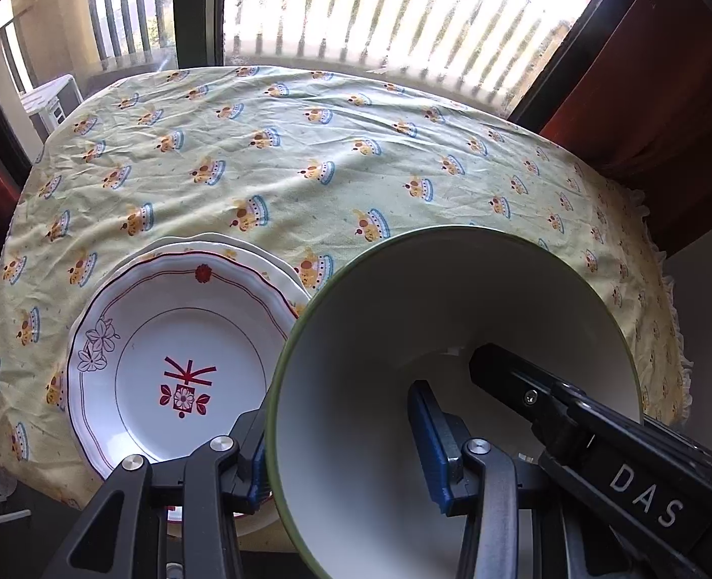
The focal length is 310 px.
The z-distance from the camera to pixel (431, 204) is 0.331 m.
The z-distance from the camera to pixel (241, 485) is 0.063 m.
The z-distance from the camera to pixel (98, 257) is 0.218 m.
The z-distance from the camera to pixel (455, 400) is 0.126 m.
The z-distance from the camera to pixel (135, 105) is 0.303 m.
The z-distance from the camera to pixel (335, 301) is 0.087 m.
